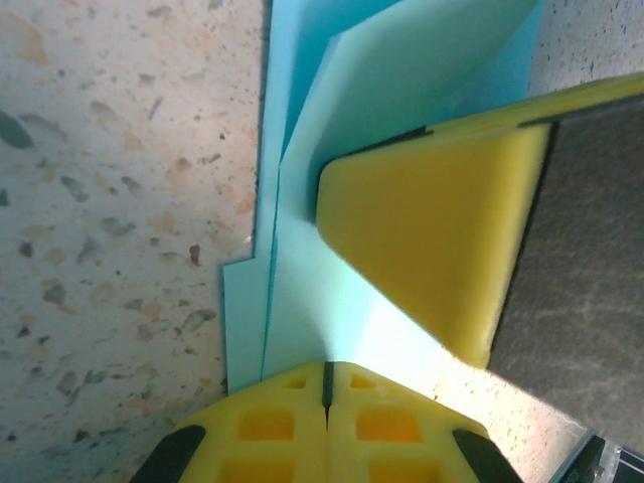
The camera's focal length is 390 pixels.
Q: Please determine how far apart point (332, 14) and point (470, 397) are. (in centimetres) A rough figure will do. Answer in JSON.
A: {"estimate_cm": 15}
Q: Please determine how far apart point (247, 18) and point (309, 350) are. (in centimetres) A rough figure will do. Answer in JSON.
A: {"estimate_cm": 7}
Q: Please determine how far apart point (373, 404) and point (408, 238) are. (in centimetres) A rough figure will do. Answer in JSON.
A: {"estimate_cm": 3}
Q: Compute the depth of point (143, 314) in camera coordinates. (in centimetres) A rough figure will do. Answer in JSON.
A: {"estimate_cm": 6}
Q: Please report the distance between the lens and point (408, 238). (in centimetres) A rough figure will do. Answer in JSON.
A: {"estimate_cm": 6}
